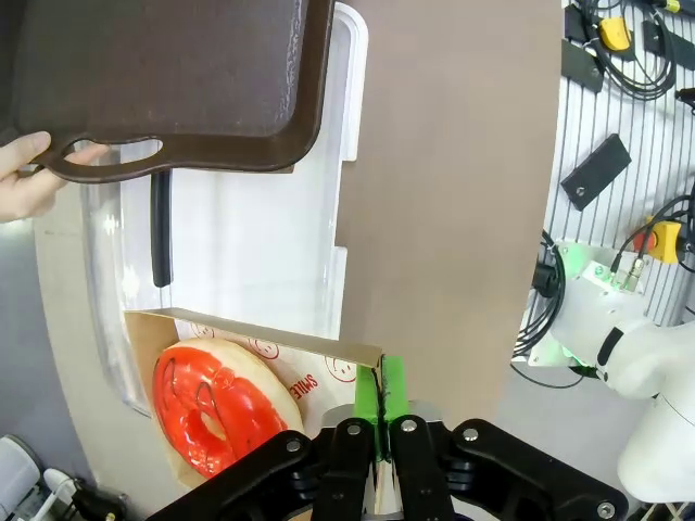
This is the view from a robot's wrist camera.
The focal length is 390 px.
Q1. What's the range from the camera to the red-glazed donut located at (218, 407)?
Options: 98 millimeters | 234 millimeters | 64 millimeters | 152 millimeters
A1. 152 millimeters

Q2. Let me check the distance from the red-glazed donut located at (218, 407) to the spot at pixel (561, 363).
Options: 700 millimeters | 1411 millimeters | 994 millimeters
A2. 700 millimeters

Q3. What is the distance between the camera and the spot at pixel (166, 228)?
Options: 269 millimeters | 977 millimeters | 1860 millimeters | 513 millimeters
A3. 269 millimeters

Q4. Which is nearest the camera out of the spot at pixel (561, 363) and the spot at pixel (563, 486)?
Options: the spot at pixel (561, 363) | the spot at pixel (563, 486)
A4. the spot at pixel (563, 486)

Q5. When you look at this photo, can you tell me which of the two, the spot at pixel (350, 170) or the spot at pixel (39, 166), is positioned farther away from the camera that took it?
Options: the spot at pixel (39, 166) | the spot at pixel (350, 170)
A5. the spot at pixel (350, 170)

Q6. Compute the depth difference, the spot at pixel (648, 229) minus the spot at pixel (653, 361).
Options: 107 millimeters | 403 millimeters | 167 millimeters | 259 millimeters
A6. 167 millimeters

